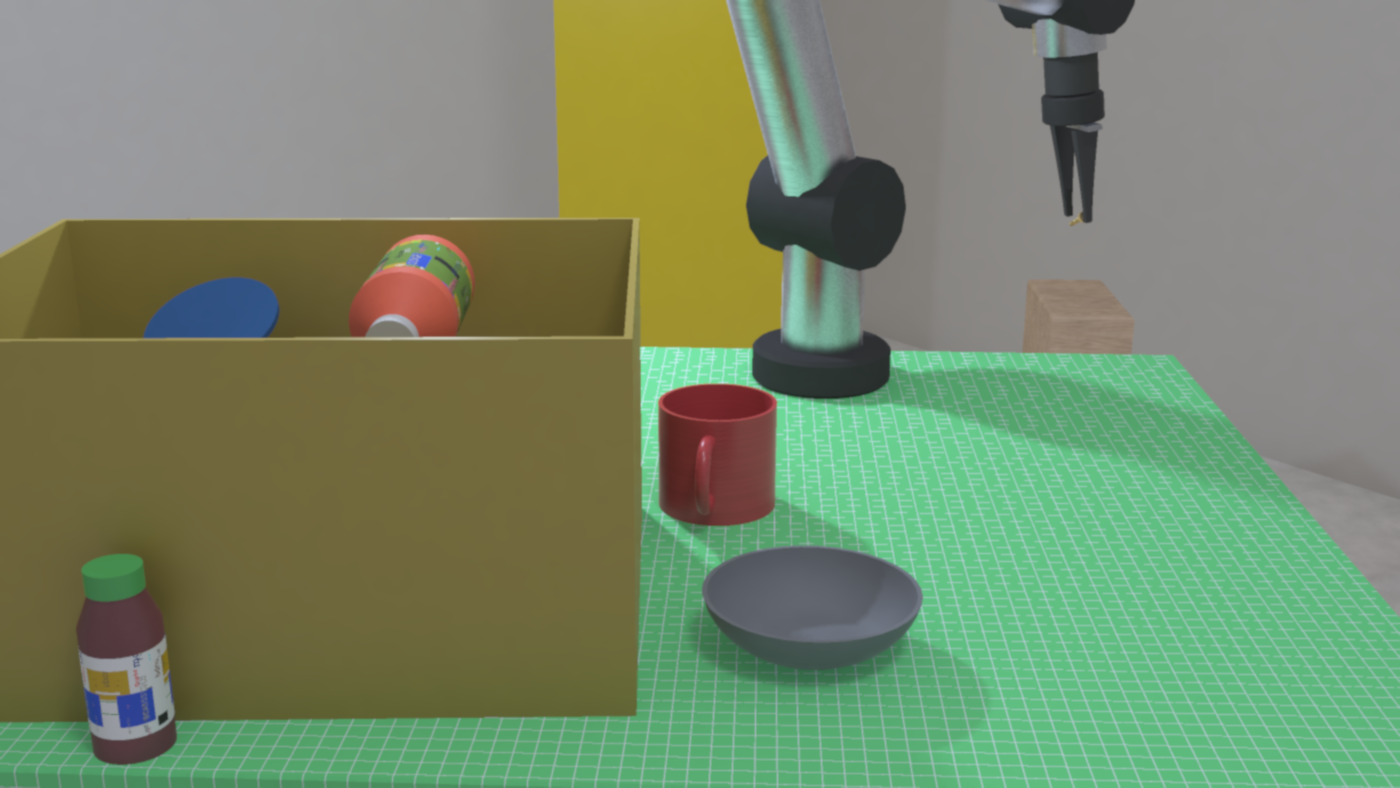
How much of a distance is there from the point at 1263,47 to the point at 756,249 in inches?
45.79

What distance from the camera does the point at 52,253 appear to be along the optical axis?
1029mm

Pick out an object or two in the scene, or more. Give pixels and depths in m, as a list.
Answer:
- bowl [812,605]: 0.969 m

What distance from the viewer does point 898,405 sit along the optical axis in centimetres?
136.5

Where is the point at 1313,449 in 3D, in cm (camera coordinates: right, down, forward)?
(128.2, 11.6, 318.4)

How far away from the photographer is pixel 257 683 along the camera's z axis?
0.840 m

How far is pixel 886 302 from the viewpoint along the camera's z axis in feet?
13.477

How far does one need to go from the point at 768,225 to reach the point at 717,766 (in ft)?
2.217

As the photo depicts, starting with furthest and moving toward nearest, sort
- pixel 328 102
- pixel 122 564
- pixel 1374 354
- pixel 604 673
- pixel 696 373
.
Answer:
pixel 328 102, pixel 1374 354, pixel 696 373, pixel 604 673, pixel 122 564

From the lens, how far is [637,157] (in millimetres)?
2772

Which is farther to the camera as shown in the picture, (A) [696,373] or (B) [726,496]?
(A) [696,373]

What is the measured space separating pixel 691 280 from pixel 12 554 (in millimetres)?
2080

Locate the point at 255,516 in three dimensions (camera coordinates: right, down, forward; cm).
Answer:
(-23.6, 6.5, 80.9)

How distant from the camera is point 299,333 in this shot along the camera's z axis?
1.084m

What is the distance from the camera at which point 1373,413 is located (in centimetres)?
306.3

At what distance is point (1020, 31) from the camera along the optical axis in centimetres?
357.6

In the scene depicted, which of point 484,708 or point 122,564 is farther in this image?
point 484,708

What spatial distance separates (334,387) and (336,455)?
0.123 ft
